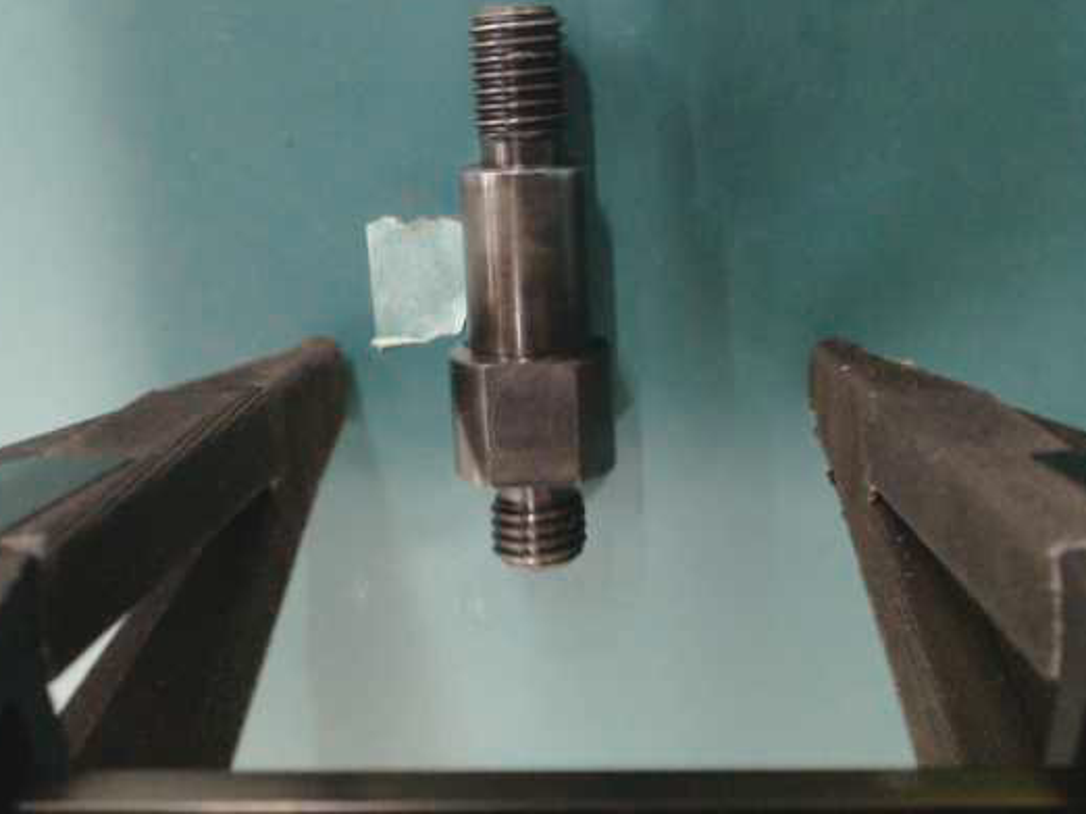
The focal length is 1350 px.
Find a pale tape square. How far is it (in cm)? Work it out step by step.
Pixel: (417, 275)
Edge pixels: (413, 217), (421, 344)
Size in the image = √((421 − 413)² + (344 − 217)²) = 127 px
Real size ≈ 1.5 cm
Distance from the camera = focal length × real size ÷ size in the image = 1350 × 1.5 ÷ 127 = 15.9 cm
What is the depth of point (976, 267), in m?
0.166
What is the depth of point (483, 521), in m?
0.171
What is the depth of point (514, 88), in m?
0.146
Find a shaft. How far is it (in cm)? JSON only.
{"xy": [523, 284], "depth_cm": 14.7}
